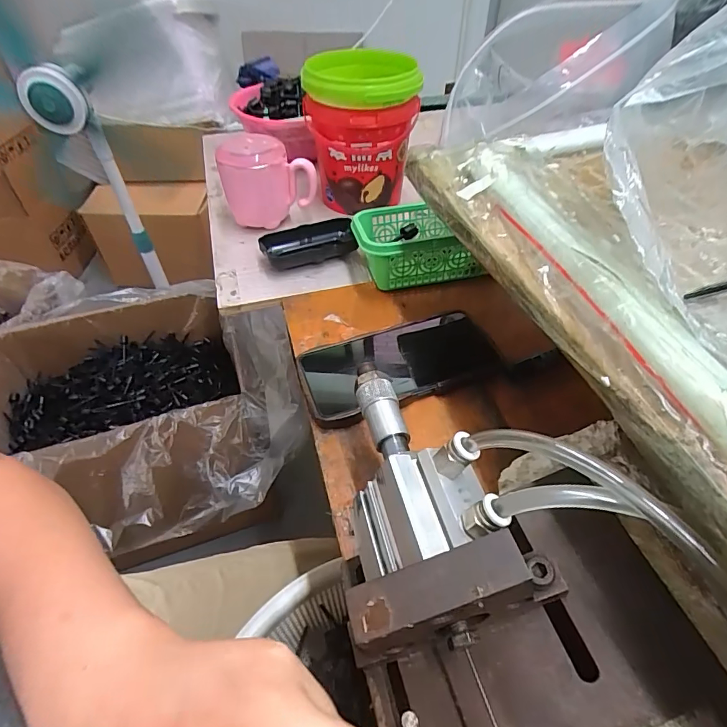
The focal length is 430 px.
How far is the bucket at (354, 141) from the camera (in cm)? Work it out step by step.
Edge pixels: (351, 48), (351, 215)
Real size: about 20.9 cm
Size in pixels = 215 - 48 = 167 px
Depth = focal length * real size / size in pixels = 430 * 20.9 / 167 = 53.8 cm
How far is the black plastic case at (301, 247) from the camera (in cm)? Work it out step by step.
Edge pixels: (262, 253), (354, 234)
Real size: about 10.6 cm
Size in pixels = sqrt((354 - 262)^2 + (253 - 234)^2) = 94 px
Depth = focal length * real size / size in pixels = 430 * 10.6 / 94 = 48.5 cm
